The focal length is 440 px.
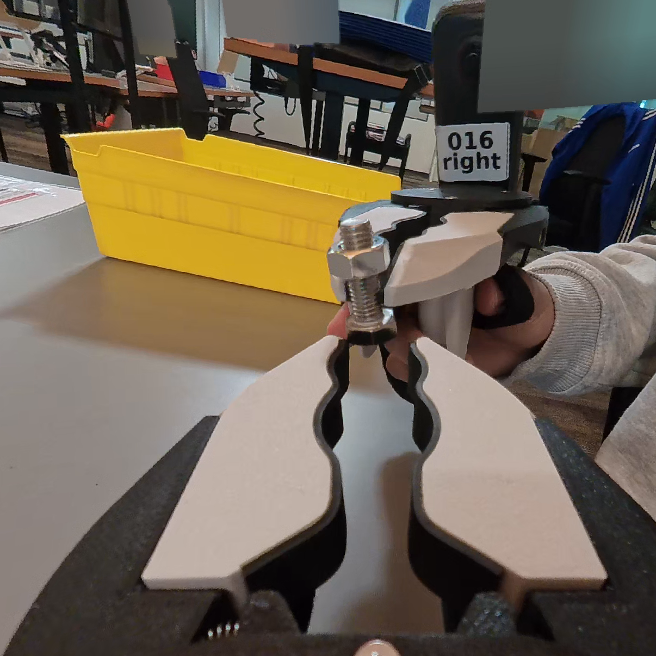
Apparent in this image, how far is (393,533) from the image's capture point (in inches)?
8.07

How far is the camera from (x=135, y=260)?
18.17 inches

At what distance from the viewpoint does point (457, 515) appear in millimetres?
67

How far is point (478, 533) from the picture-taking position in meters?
0.064

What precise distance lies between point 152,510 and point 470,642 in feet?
0.178

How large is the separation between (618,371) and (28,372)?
1.265 ft

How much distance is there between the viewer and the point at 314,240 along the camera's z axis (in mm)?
410

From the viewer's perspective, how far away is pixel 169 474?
8.3cm

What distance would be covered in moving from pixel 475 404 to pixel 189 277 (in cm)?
40.2

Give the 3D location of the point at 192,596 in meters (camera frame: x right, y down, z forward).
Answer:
(-0.018, 0.038, 0.061)

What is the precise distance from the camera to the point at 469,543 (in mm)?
62

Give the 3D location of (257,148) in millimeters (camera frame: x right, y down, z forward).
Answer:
(-77, -213, 577)

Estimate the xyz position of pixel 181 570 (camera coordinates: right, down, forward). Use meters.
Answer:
(-0.021, 0.036, 0.065)

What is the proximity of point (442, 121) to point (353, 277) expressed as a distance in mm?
157

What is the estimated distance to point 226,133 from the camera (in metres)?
3.974

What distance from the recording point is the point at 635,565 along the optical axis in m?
0.056
